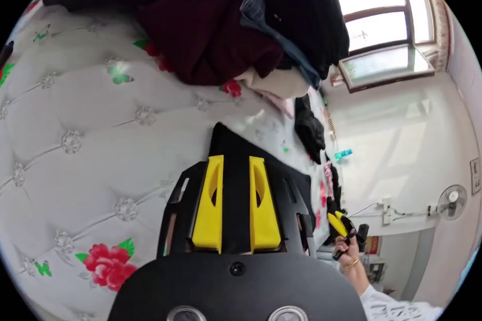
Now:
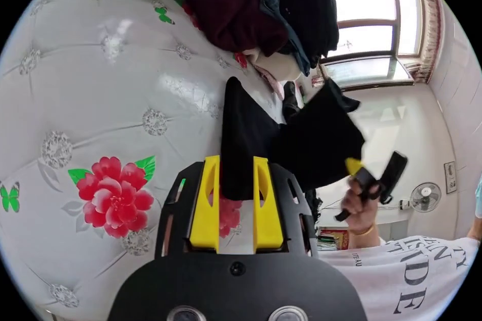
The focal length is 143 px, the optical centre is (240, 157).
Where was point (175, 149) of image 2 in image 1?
[150, 228]
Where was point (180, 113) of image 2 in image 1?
[150, 192]
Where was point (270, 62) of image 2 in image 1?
[269, 82]
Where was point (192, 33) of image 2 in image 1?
[158, 82]
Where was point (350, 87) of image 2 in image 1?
[373, 84]
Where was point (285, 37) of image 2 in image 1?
[280, 52]
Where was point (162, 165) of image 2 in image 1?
[140, 243]
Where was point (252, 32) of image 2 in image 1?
[236, 56]
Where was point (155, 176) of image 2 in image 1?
[135, 252]
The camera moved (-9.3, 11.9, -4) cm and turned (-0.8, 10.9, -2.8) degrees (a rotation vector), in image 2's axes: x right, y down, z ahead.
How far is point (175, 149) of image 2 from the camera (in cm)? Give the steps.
Match in image 1: (150, 228)
Lens distortion: too large to triangulate
Estimated depth ≈ 20.4 cm
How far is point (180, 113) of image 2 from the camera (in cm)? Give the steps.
Match in image 1: (150, 192)
Lens distortion: too large to triangulate
Estimated depth ≈ 21.7 cm
